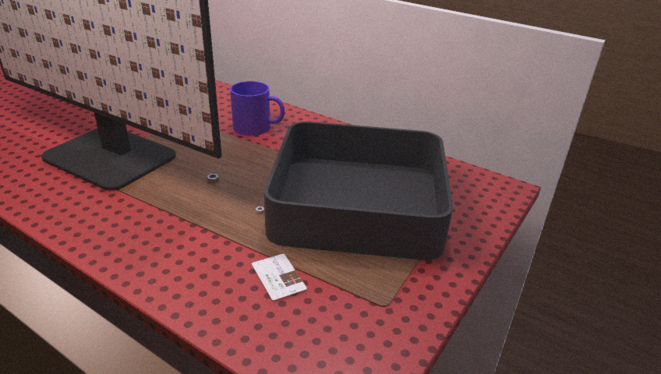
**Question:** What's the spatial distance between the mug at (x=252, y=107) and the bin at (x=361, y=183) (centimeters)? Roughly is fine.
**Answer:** 30

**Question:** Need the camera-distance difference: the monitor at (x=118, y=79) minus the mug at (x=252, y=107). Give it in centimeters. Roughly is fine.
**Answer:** -21

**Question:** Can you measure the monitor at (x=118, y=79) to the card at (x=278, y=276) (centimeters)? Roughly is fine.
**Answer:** 45

